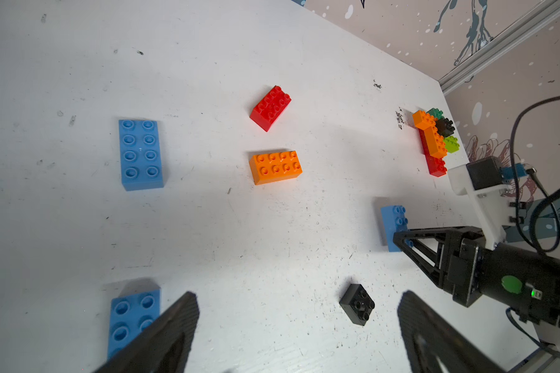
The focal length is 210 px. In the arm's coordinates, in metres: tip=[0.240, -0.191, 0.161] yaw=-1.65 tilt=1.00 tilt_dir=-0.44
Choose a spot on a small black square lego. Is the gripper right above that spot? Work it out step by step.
Small black square lego: pixel (357, 305)
Going straight down, the gripper lands at: (226, 293)
Gap right in the image ≈ 0.154 m
Gap up in the image ≈ -0.013 m
Image right, in the arm's axes = (cos(yaw), sin(yaw)) = (cos(-1.65), sin(-1.65)) = (-0.079, -0.997)
Image up, in the arm's axes = (-sin(yaw), cos(yaw)) = (0.997, -0.079)
Move = gap right × image right + gap up × image up = 0.154 × (-0.079, -0.997) + (-0.013) × (0.997, -0.079) = (-0.025, -0.153) m
Goal = tip + move = (0.240, -0.191) + (-0.025, -0.153) = (0.215, -0.344) m
Distance to move = √((-0.025)² + (-0.153)²) = 0.155 m
Lined up (within 0.02 m)? 0.155 ≥ 0.02, so no
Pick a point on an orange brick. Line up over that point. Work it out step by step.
Orange brick: pixel (277, 166)
Going straight down, the gripper lands at: (226, 293)
Gap right in the image ≈ 0.038 m
Gap up in the image ≈ 0.135 m
Image right, in the arm's axes = (cos(yaw), sin(yaw)) = (cos(-1.65), sin(-1.65)) = (-0.079, -0.997)
Image up, in the arm's axes = (-sin(yaw), cos(yaw)) = (0.997, -0.079)
Move = gap right × image right + gap up × image up = 0.038 × (-0.079, -0.997) + 0.135 × (0.997, -0.079) = (0.132, -0.049) m
Goal = tip + move = (0.240, -0.191) + (0.132, -0.049) = (0.372, -0.240) m
Distance to move = √(0.132² + (-0.049)²) = 0.141 m
Lined up to begin with (within 0.02 m)? 0.141 ≥ 0.02, so no
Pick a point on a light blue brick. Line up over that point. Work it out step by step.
Light blue brick: pixel (395, 219)
Going straight down, the gripper lands at: (226, 293)
Gap right in the image ≈ 0.225 m
Gap up in the image ≈ 0.091 m
Image right, in the arm's axes = (cos(yaw), sin(yaw)) = (cos(-1.65), sin(-1.65)) = (-0.079, -0.997)
Image up, in the arm's axes = (-sin(yaw), cos(yaw)) = (0.997, -0.079)
Move = gap right × image right + gap up × image up = 0.225 × (-0.079, -0.997) + 0.091 × (0.997, -0.079) = (0.073, -0.232) m
Goal = tip + move = (0.240, -0.191) + (0.073, -0.232) = (0.313, -0.423) m
Distance to move = √(0.073² + (-0.232)²) = 0.243 m
Lined up to begin with (within 0.02 m)? 0.243 ≥ 0.02, so no
